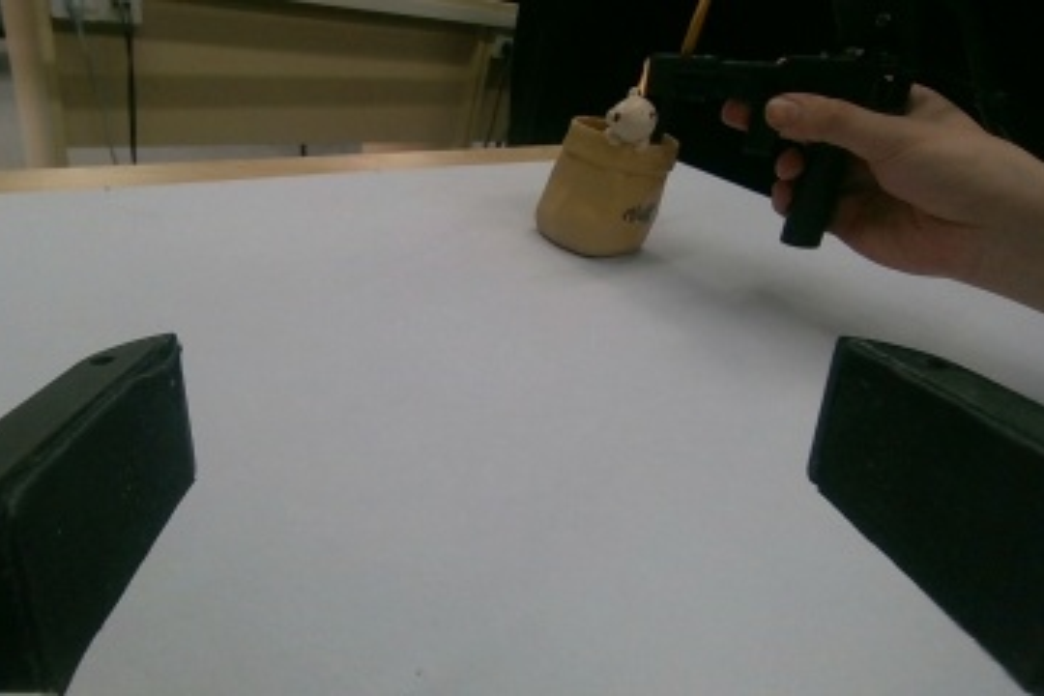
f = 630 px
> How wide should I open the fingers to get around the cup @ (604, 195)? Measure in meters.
~0.073 m
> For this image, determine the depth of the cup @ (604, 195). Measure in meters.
~0.398 m
